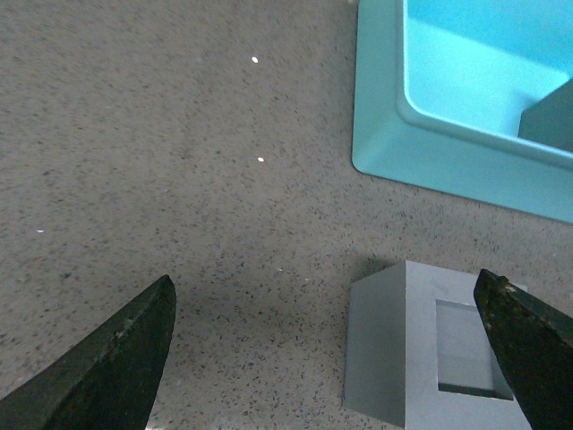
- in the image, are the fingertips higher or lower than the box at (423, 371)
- higher
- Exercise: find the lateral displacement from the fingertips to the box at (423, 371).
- 0.063m right
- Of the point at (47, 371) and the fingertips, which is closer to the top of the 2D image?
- the fingertips
